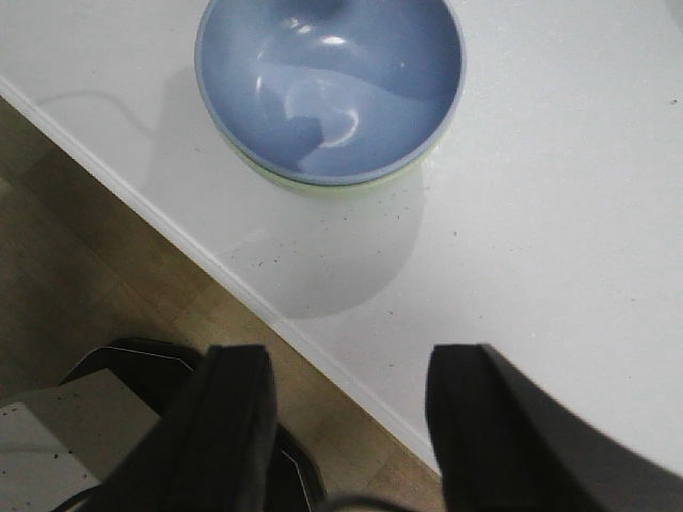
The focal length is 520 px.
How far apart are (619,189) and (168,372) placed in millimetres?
871

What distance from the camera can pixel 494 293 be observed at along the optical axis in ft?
1.005

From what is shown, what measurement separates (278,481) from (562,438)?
3.174 feet

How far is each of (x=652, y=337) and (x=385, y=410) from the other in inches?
6.14

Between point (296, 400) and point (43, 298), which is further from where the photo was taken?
point (43, 298)

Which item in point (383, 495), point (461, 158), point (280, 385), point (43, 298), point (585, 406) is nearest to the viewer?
point (585, 406)

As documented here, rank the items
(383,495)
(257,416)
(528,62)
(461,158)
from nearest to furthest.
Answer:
(257,416) → (461,158) → (528,62) → (383,495)

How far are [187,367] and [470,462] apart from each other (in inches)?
40.09

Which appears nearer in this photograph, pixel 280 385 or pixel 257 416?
pixel 257 416

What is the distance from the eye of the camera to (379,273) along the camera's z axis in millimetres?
310

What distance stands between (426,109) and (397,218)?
0.066 meters

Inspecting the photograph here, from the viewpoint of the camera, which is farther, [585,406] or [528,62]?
[528,62]

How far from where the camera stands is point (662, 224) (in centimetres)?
31.9

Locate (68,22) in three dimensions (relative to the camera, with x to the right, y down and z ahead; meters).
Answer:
(-0.185, -0.152, 0.364)

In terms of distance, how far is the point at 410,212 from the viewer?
32.2 centimetres

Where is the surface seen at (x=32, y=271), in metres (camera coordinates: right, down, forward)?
(-0.698, 0.064, 1.212)

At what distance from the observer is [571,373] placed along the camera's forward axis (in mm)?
292

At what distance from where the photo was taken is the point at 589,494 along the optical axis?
0.066m

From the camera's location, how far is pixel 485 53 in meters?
0.358

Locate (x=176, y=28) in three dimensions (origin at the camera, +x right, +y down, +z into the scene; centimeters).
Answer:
(-11.1, -14.8, 36.3)

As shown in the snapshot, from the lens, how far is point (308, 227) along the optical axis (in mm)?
319

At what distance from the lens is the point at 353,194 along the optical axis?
0.323 metres

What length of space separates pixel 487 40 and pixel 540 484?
342 mm
